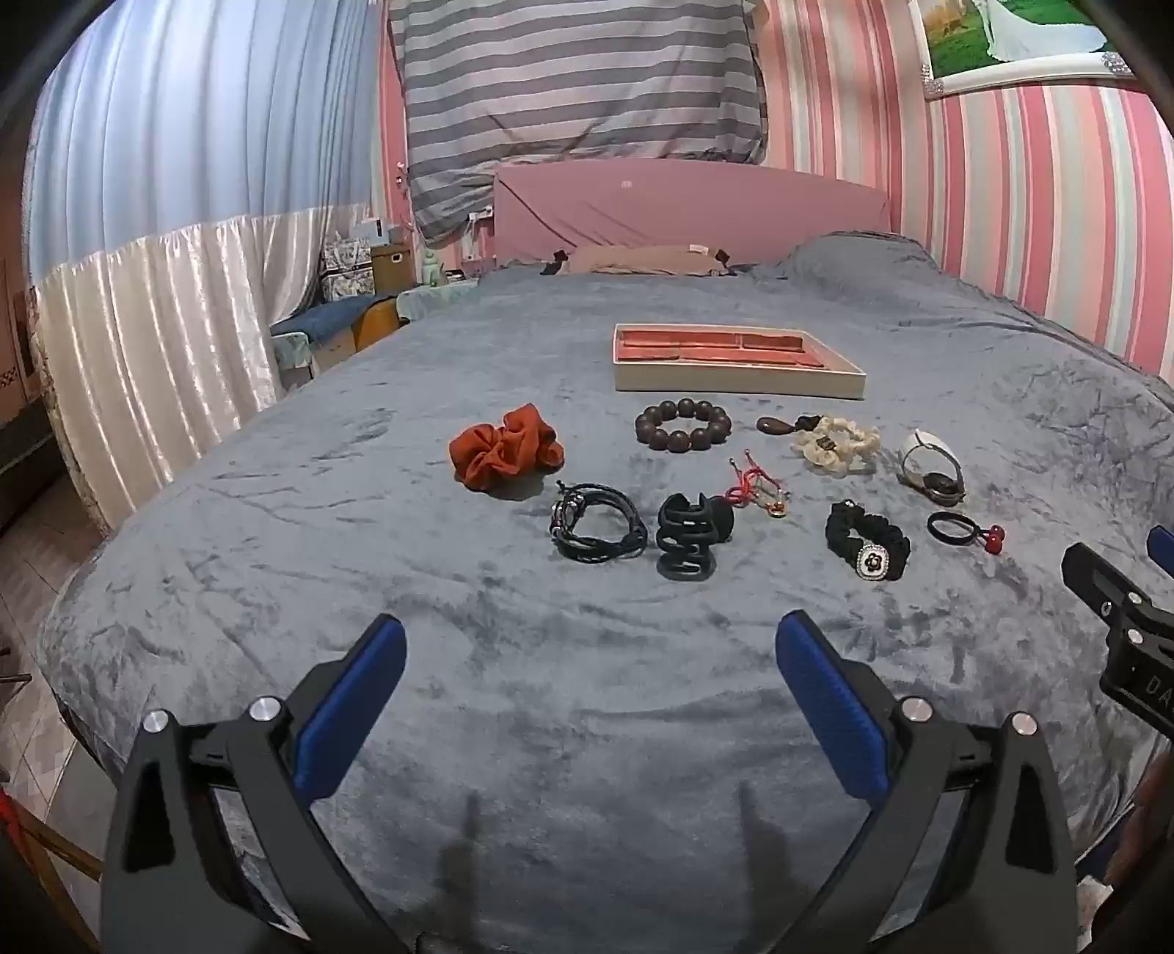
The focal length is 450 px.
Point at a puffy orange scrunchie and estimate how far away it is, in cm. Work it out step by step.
Pixel: (506, 447)
Opposite edges: (453, 473), (554, 432)
Size in pixels = √((554 - 453)² + (473 - 432)²) = 109 px
Actual size ≈ 9.0 cm
Distance from the camera = focal length × actual size / size in pixels = 450 × 9.0 / 109 = 37.2 cm
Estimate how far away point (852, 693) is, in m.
0.071
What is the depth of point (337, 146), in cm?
153.3
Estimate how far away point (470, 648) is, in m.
0.220
